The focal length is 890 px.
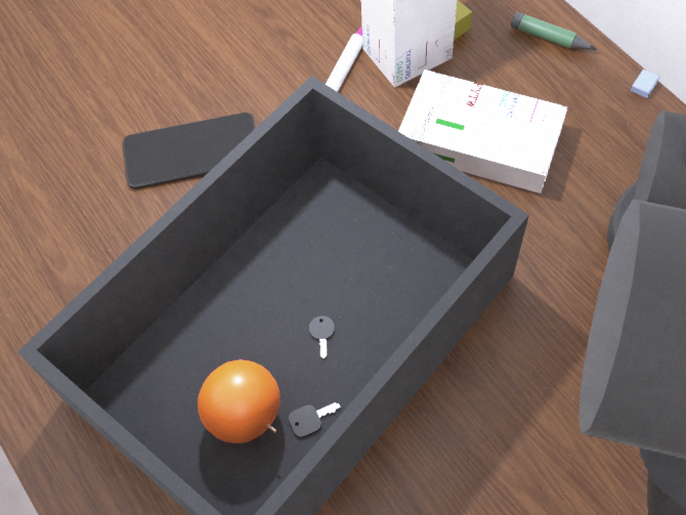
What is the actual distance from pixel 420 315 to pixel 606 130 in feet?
1.018

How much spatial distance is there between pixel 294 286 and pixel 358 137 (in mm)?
163

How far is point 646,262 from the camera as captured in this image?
352 millimetres

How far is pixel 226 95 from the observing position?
40.81 inches

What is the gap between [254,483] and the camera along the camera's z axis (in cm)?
81.6

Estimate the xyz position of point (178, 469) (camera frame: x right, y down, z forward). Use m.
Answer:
(-0.151, 0.195, 0.826)

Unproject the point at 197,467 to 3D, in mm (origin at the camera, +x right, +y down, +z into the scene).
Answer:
(-134, 193, 826)

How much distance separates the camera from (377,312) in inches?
35.12

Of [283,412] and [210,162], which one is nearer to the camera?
[283,412]

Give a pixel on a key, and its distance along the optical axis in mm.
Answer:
(309, 419), 839 mm

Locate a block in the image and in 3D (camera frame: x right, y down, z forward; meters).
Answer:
[645,83], at (0.342, -0.197, 1.004)

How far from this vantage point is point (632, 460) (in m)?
0.812

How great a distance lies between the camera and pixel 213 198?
2.794ft

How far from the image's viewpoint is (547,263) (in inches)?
35.93

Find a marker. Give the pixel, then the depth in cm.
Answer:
(345, 60), 103.3 cm

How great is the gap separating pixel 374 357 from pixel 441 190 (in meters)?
0.174

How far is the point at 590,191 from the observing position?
3.121 feet

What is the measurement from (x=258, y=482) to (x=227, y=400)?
3.63 inches

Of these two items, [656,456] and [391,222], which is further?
[391,222]

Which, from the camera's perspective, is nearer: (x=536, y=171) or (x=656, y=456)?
(x=656, y=456)

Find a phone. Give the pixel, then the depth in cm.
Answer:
(182,149), 99.2 cm
